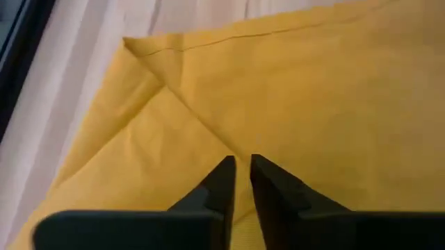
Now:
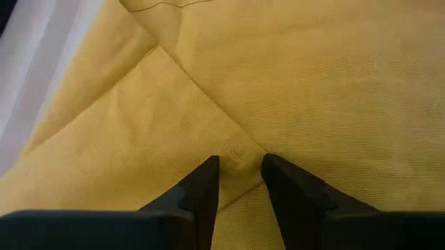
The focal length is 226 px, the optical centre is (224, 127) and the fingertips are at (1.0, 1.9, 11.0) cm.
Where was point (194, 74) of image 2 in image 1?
[196, 110]
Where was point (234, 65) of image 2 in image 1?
[230, 101]
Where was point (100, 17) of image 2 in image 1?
[113, 65]
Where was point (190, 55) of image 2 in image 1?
[192, 94]
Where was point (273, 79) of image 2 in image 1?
[264, 112]
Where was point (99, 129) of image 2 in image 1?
[117, 160]
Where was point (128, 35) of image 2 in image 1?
[138, 79]
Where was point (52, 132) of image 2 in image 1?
[76, 168]
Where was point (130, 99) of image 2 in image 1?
[142, 134]
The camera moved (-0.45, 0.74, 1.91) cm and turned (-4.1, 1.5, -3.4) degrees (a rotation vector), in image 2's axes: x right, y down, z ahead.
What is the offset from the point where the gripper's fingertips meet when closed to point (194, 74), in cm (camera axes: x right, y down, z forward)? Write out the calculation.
Same point in image 1: (196, 110)
Lens distortion: small
Corrected for the turn = (196, 110) rotated by (4.1, -1.5, 3.4) degrees = (191, 92)
Parallax in y = 92 - 74 = 18 px
Pixels from centre = 92 - 127 = -35 px
Depth = (focal length × move down - pixels from centre × move ahead) / parallax = (226 × 0.74 - (-35) × 1.91) / 18 = (167.24 - (-66.85)) / 18 = 234.09 / 18 = 13.0 cm
Right of the camera = (x - centre x) × depth / focal length = (194 - 224) × 13.0 / 226 = -1.7 cm
Down from the camera = (y - centre y) × depth / focal length = (74 - 127) × 13.0 / 226 = -3.0 cm
Offset = (right, down, depth) - fingertips = (-1.7, -3.0, 13.0) - (1.0, 1.9, 11.0) = (-2.7, -4.9, 2.0) cm
Between the fingers? no
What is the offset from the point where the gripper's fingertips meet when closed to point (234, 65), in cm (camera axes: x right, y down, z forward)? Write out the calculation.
Same point in image 1: (230, 101)
Lens distortion: small
Corrected for the turn = (230, 101) rotated by (4.1, -1.5, 3.4) degrees = (226, 85)
Parallax in y = 85 - 65 = 20 px
Pixels from centre = 85 - 127 = -42 px
Depth = (focal length × move down - pixels from centre × move ahead) / parallax = (226 × 0.74 - (-42) × 1.91) / 20 = (167.24 - (-80.22)) / 20 = 247.46 / 20 = 12.4 cm
Right of the camera = (x - centre x) × depth / focal length = (234 - 224) × 12.4 / 226 = 0.5 cm
Down from the camera = (y - centre y) × depth / focal length = (65 - 127) × 12.4 / 226 = -3.4 cm
Offset = (right, down, depth) - fingertips = (0.5, -3.4, 12.4) - (1.0, 1.9, 11.0) = (-0.5, -5.3, 1.4) cm
Between the fingers? no
